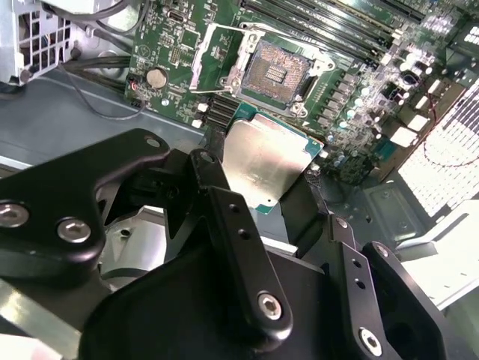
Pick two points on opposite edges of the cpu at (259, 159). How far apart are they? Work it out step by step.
Real size ≈ 4.1 cm
Edge pixels: (224, 141), (295, 179)
Apparent size = √((295 - 224)² + (179 - 141)²) = 81 px
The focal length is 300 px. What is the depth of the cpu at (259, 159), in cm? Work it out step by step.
Depth = focal length · real size / apparent size = 300 · 4.1 / 81 = 15.2 cm
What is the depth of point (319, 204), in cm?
13.1
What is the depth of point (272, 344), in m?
0.060
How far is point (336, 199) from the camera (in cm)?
34.2
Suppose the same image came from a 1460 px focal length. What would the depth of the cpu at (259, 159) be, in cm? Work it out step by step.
Depth = focal length · real size / apparent size = 1460 · 4.1 / 81 = 73.9 cm
